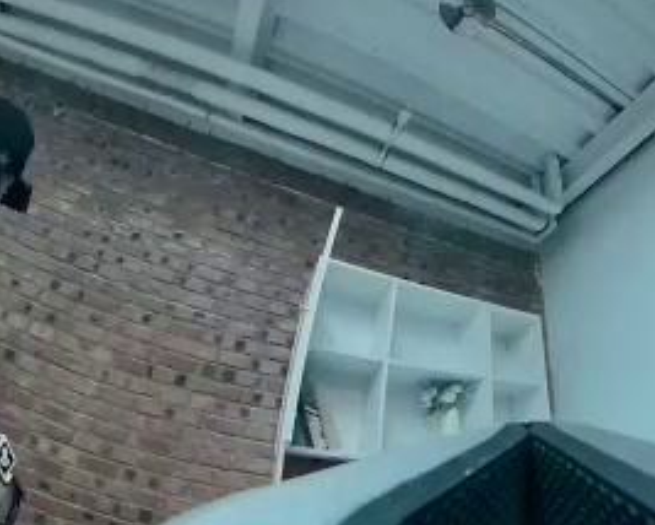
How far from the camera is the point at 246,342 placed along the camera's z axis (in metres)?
1.537

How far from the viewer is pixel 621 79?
1.303m

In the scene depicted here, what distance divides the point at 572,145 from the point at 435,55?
0.966m

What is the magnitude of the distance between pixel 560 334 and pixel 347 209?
4.350 feet

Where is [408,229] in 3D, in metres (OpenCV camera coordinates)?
(0.417, -0.177, 1.974)

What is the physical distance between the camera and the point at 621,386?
1180 mm

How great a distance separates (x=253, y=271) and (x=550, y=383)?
5.136 ft

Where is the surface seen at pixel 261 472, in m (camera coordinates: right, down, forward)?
(-0.277, 0.719, 1.315)

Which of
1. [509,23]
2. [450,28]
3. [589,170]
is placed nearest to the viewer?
[450,28]

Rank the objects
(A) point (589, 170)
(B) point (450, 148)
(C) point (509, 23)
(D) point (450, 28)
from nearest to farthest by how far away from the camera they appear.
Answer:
(D) point (450, 28) < (C) point (509, 23) < (A) point (589, 170) < (B) point (450, 148)

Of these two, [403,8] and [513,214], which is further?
[513,214]

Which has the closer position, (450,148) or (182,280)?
(182,280)

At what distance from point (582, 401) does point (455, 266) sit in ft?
3.187

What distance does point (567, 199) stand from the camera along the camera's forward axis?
1.777m

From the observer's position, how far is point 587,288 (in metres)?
1.565

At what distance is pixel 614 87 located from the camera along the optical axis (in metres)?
1.351

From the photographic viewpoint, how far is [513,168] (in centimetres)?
198.7

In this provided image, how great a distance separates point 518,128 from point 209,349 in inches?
71.93

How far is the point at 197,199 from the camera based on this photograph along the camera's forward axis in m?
1.776

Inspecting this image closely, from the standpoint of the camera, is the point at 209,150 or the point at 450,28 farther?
the point at 209,150

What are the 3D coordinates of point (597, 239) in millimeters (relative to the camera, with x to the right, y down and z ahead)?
(1383, -120, 1583)

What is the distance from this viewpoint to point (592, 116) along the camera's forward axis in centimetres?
154.5

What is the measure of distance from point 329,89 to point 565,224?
157.5cm
